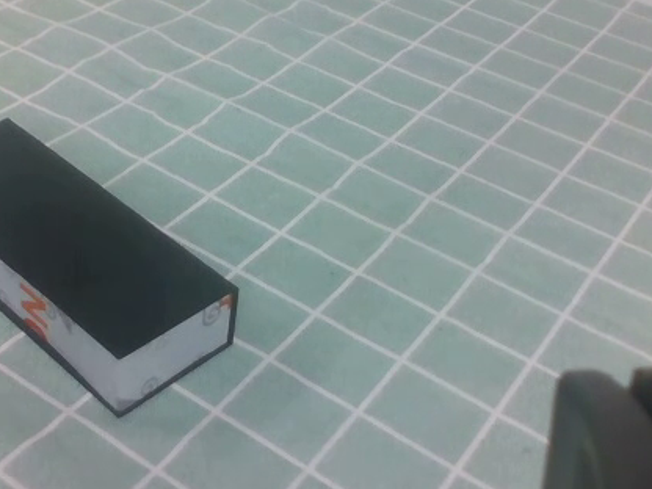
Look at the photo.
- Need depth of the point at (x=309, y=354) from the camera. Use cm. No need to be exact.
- 46 centimetres
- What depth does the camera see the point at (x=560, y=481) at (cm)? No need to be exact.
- 12 centimetres
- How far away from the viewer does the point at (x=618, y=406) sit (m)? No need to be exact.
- 0.10 metres
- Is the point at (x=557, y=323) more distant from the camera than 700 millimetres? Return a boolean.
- False
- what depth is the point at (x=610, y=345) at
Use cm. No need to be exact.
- 49 centimetres
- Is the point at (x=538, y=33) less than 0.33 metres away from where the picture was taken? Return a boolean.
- False
